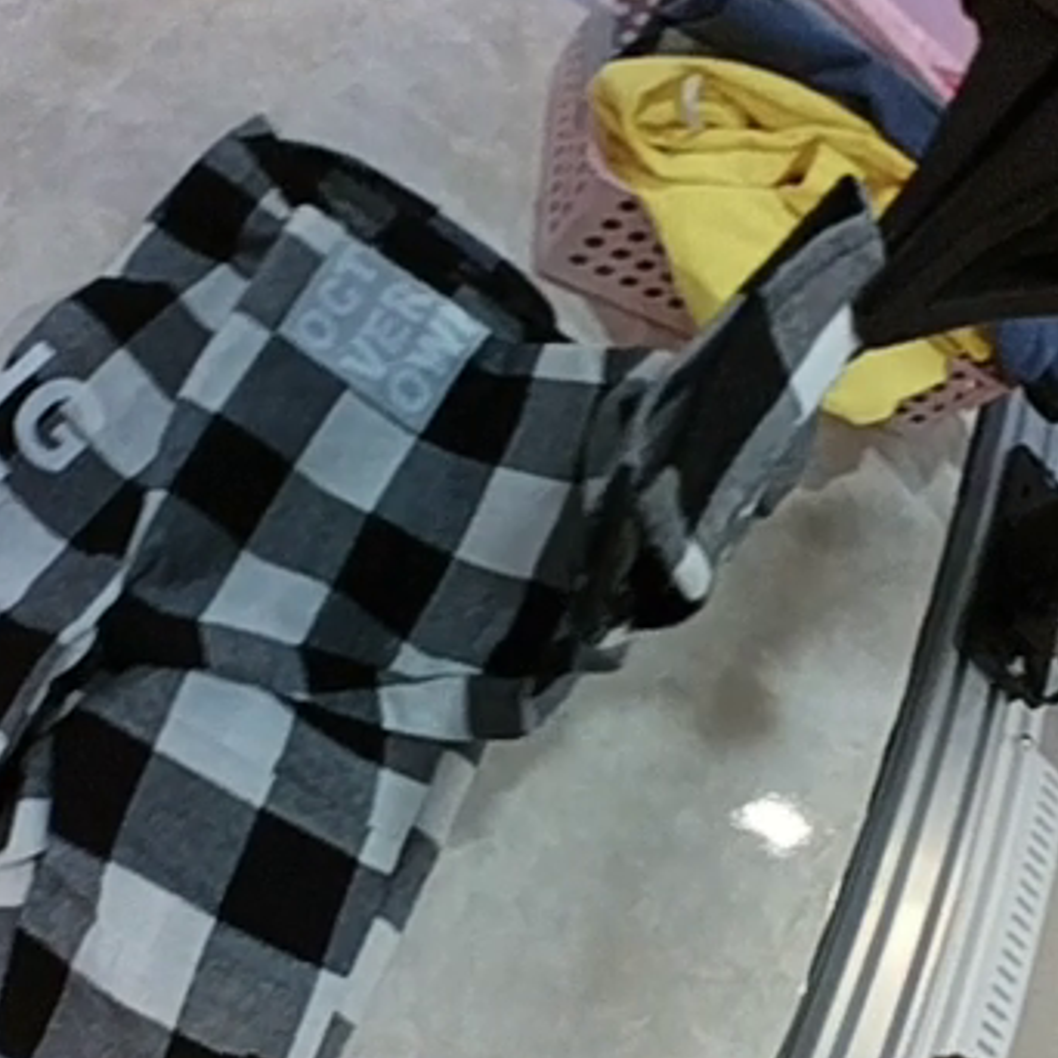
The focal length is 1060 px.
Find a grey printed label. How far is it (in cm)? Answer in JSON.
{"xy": [385, 329], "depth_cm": 39.4}
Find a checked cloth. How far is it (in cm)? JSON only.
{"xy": [60, 799], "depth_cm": 29.3}
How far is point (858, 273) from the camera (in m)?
0.205
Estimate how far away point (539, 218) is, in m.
0.529
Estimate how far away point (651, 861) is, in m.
0.427
